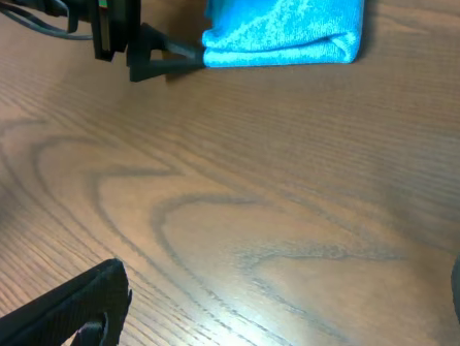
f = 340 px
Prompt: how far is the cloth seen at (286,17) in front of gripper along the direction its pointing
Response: Approximately 23.9 centimeters

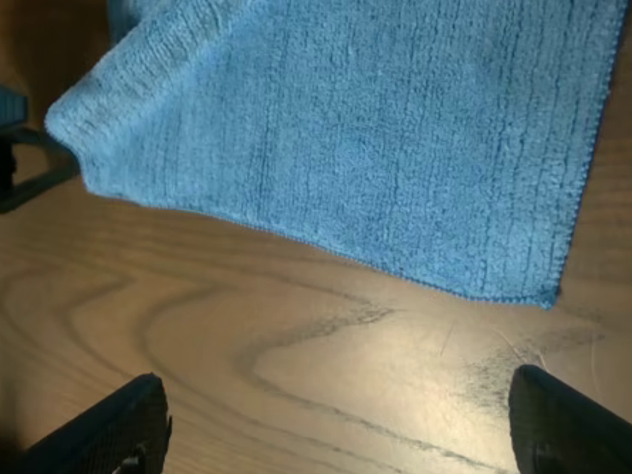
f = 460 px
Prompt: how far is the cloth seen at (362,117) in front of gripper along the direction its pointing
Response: Approximately 14.2 centimeters

